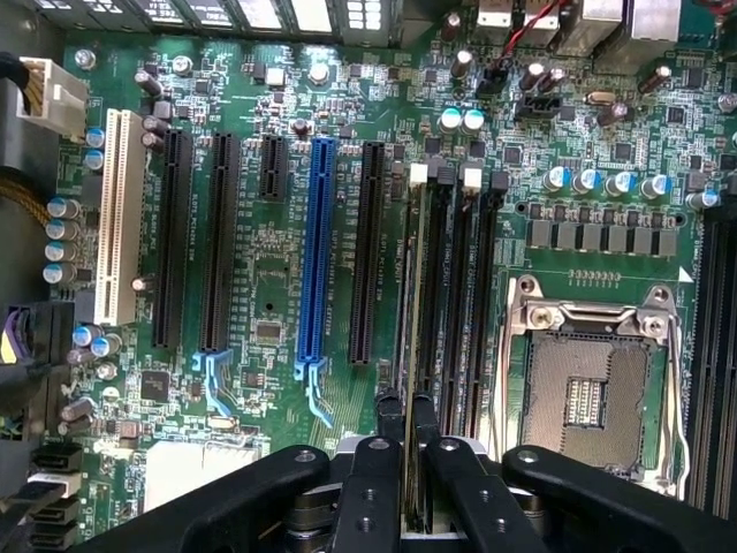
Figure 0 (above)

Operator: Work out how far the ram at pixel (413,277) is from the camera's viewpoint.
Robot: 18.8 centimeters
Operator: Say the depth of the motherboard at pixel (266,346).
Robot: 19.1 centimeters
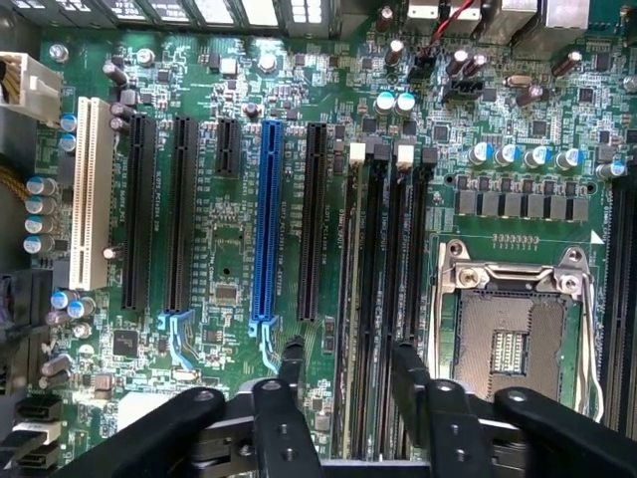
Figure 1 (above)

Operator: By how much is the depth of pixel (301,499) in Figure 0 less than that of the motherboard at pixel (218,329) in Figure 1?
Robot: 8.9 centimeters
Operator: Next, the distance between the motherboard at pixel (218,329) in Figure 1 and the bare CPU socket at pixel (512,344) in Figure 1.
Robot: 13.8 centimeters
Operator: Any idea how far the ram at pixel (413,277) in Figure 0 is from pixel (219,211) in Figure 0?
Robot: 8.4 centimeters
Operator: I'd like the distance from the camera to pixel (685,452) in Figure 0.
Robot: 18.3 centimeters
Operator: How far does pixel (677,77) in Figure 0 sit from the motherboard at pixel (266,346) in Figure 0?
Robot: 20.4 centimeters
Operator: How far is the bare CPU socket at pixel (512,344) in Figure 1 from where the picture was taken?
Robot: 18.1 centimeters
